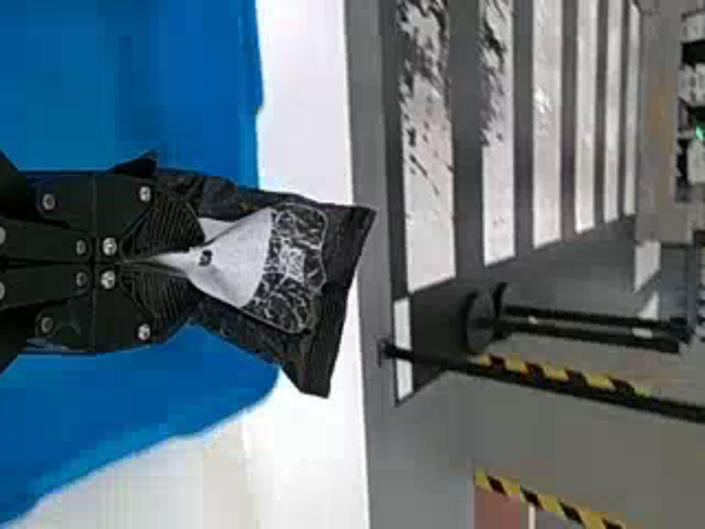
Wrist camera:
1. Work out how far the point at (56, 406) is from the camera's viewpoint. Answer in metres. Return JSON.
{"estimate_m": 0.28}
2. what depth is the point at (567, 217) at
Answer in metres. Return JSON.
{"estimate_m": 3.59}
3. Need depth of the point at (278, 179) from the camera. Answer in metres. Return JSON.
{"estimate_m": 0.43}
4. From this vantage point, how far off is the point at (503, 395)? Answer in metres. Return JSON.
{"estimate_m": 2.39}
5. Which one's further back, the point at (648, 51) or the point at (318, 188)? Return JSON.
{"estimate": "point at (648, 51)"}
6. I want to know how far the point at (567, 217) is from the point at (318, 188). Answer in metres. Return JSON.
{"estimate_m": 3.55}
